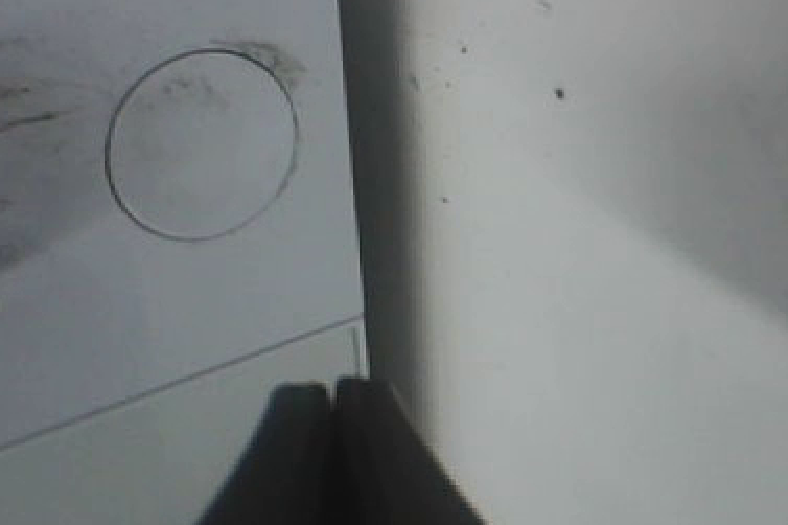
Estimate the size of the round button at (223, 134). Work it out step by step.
Physical size ≈ 3.5 cm
Edges: (113, 190), (289, 102)
Size in the image = √((289 - 113)² + (190 - 102)²) = 197 px
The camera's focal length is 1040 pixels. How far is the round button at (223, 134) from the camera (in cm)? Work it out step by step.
Depth = focal length · physical size / size in the image = 1040 · 3.5 / 197 = 18.5 cm
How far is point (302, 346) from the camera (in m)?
0.209
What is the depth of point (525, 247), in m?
0.180
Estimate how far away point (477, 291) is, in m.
0.200
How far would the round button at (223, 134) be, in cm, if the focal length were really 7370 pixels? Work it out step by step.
Depth = focal length · physical size / size in the image = 7370 · 3.5 / 197 = 130.9 cm
